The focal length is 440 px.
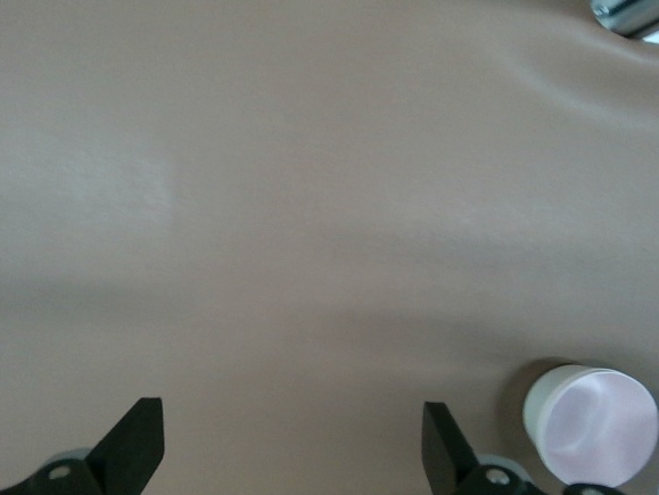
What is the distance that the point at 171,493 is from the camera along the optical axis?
417 millimetres

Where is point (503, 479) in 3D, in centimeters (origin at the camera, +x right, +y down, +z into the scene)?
(4.1, 5.5, 10.3)

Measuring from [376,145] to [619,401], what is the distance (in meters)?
0.342

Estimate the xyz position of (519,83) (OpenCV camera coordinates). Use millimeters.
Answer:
(186, -161, 438)

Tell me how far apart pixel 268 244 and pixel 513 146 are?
260 millimetres

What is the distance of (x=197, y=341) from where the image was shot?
415mm

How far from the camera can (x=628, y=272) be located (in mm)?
461

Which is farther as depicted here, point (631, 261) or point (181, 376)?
point (631, 261)

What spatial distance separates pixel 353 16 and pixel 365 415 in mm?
385

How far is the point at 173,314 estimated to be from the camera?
411 millimetres

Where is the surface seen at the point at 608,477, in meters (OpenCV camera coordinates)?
(0.271, 0.223, 0.424)

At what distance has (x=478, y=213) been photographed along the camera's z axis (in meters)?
0.440

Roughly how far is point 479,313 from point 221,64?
34.6 centimetres

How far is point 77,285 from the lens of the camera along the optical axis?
0.400 m

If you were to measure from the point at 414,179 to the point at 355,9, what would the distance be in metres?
0.167

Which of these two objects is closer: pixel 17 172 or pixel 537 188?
pixel 17 172

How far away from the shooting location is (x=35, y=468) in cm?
40.1

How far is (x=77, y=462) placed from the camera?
0.108 metres

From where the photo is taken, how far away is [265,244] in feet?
1.373

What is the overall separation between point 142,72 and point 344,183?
0.209m

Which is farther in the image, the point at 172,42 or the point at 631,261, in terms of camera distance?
the point at 631,261
